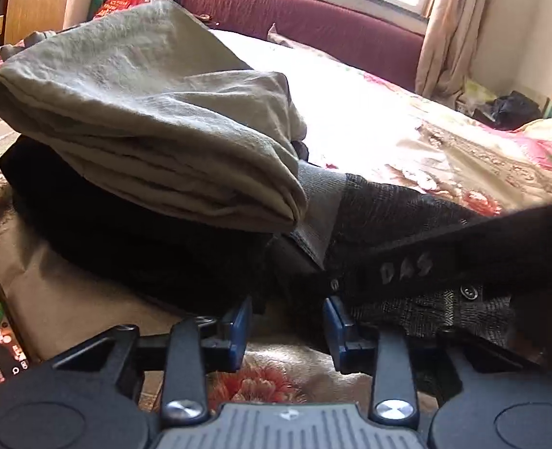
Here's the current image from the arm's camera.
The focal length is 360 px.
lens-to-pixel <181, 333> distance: 9.2 centimetres
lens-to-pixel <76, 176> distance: 16.7 centimetres
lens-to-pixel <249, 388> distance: 14.3 centimetres
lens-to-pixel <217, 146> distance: 15.3 centimetres
